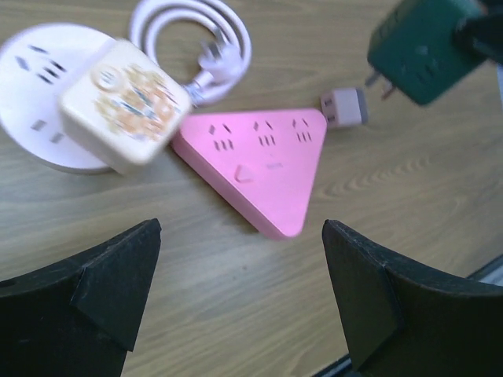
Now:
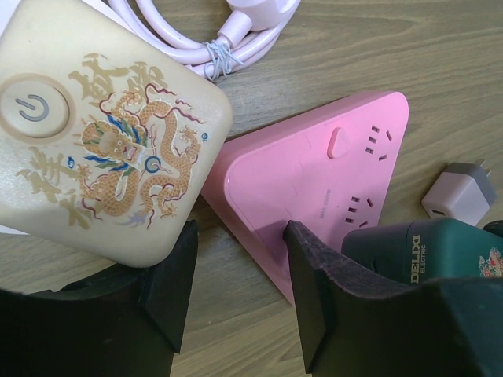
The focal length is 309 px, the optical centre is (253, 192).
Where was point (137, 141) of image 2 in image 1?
moved
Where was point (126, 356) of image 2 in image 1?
on the gripper
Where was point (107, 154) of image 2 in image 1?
moved
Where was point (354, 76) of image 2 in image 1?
[265, 32]
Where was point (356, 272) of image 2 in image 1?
on the gripper
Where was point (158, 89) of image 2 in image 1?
moved
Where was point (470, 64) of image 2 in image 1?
[346, 40]
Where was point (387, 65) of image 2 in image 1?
[287, 30]
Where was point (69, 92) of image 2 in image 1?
moved
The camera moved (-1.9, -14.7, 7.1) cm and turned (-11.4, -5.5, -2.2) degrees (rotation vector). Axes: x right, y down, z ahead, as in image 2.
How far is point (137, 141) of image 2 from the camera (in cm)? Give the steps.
Same point in image 1: it moved, so can't triangulate
Depth by eye ≈ 7.4 cm
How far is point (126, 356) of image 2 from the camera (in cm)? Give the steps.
Same point in image 1: it moves with the camera, so can't triangulate
Depth by eye ≈ 7.2 cm
